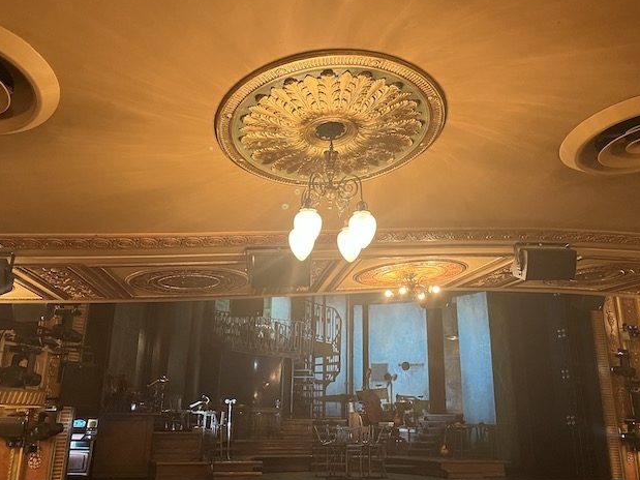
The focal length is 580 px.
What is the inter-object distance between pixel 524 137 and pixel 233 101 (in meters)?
2.00

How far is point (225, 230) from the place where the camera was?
5657 millimetres

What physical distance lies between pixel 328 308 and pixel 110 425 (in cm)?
920

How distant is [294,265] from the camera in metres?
5.94

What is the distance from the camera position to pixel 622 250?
611 centimetres

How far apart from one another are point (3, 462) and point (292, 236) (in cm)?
1025

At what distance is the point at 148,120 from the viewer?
367cm

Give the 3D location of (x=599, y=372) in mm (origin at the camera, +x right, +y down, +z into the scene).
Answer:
(6617, 3141, 13751)

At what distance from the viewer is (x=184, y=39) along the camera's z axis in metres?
2.92

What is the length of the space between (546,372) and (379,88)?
13.3 m

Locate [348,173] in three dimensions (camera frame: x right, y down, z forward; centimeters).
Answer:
(22, -50, 434)

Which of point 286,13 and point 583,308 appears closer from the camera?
point 286,13

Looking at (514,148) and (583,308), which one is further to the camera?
(583,308)

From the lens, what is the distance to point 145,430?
13.3 m

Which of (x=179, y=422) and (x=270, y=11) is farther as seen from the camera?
(x=179, y=422)

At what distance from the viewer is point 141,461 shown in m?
13.0

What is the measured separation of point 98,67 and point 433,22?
1.79 m

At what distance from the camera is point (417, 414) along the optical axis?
51.0ft

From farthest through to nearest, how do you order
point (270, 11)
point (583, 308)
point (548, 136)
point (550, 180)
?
point (583, 308) → point (550, 180) → point (548, 136) → point (270, 11)

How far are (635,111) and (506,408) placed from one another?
42.4 ft

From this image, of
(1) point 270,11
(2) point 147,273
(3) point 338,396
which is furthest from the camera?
(3) point 338,396

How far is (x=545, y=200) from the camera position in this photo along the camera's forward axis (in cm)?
504

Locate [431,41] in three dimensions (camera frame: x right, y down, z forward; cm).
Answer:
(58, -102, 293)
